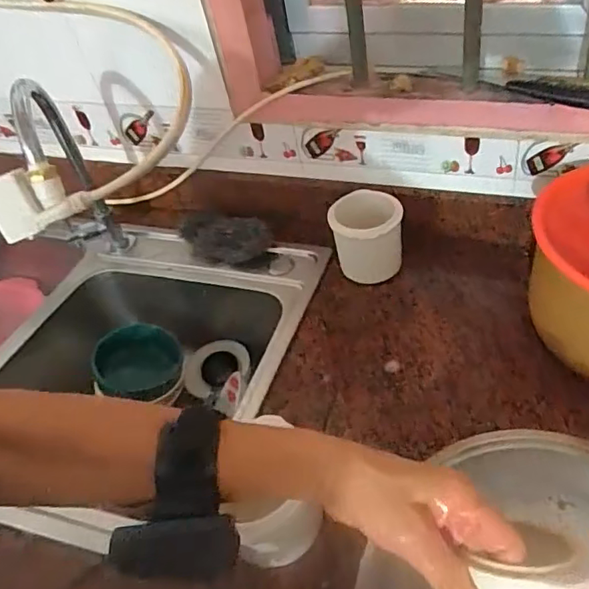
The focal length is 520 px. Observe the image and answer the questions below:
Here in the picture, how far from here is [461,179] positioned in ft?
2.129

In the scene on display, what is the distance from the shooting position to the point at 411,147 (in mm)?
642

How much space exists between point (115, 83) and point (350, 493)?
2.128 ft

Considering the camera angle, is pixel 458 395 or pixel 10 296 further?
pixel 10 296

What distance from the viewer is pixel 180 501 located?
34.3 centimetres

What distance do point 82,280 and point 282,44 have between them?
0.461 m

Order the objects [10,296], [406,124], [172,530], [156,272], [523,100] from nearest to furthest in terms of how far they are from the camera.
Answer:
[172,530], [523,100], [406,124], [156,272], [10,296]

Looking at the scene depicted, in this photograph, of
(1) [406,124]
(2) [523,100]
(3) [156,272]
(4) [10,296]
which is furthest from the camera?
(4) [10,296]

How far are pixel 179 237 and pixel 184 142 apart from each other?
0.141 m

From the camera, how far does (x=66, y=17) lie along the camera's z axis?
2.209 feet

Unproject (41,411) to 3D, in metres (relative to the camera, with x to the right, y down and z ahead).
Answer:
(-0.147, 0.066, 0.347)

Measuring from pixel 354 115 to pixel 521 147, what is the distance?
0.212m

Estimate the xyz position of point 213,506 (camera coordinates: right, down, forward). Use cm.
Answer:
(-4.5, 12.5, 34.1)

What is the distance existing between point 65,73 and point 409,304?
22.61 inches

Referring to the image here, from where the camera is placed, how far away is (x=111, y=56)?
703 millimetres

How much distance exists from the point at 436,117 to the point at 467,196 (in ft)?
0.392

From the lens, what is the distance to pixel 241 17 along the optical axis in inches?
24.67

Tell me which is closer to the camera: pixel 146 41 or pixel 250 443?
pixel 250 443

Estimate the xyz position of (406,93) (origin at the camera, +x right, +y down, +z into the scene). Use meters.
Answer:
(0.140, -0.250, 0.608)

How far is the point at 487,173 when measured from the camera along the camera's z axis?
0.627m

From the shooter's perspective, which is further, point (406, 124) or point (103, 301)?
point (103, 301)

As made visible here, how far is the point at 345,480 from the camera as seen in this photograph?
1.063 ft

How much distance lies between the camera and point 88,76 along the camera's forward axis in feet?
2.441
